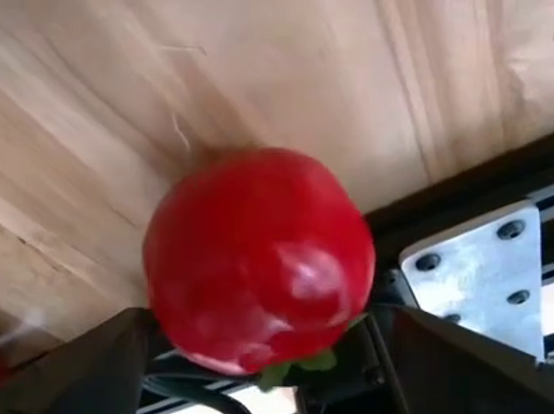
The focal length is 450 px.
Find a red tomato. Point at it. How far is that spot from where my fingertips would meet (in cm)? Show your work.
Where the fingertips would meet: pixel (278, 327), depth ≈ 10.9 cm
Red tomato: pixel (259, 243), depth ≈ 10.9 cm
Forward = object depth - fingertip depth = 10.9 - 10.9 = 0.0 cm
Right of the fingertips ≈ -0.5 cm
Down from the fingertips ≈ -2.0 cm
Total distance = √(forward² + right² + down²) = √(0.0² + (-0.5)² + (-2.0)²) = 2.1 cm
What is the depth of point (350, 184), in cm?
17.0
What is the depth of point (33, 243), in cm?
17.3
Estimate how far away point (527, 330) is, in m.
0.228
